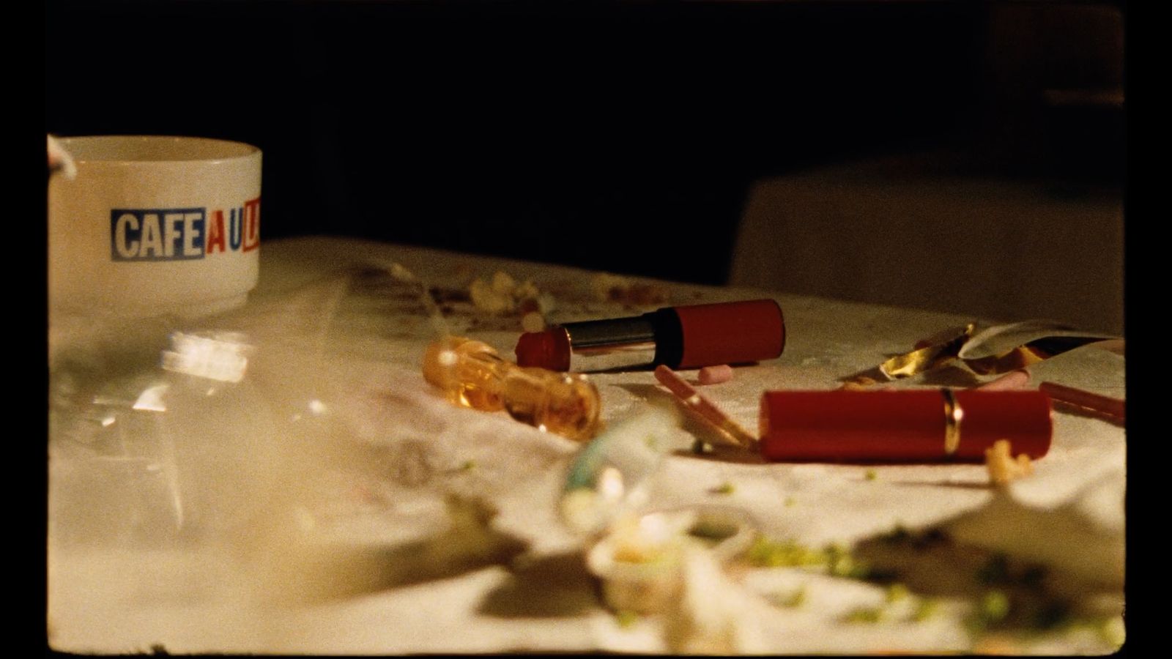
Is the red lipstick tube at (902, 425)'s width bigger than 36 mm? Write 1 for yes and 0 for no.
0

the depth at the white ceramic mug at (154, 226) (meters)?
0.599 m

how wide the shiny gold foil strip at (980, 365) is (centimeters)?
1.7 cm

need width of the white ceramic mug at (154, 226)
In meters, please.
0.067 m

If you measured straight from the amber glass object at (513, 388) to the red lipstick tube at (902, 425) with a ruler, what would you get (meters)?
0.110 m

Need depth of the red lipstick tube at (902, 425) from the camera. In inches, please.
20.3 in

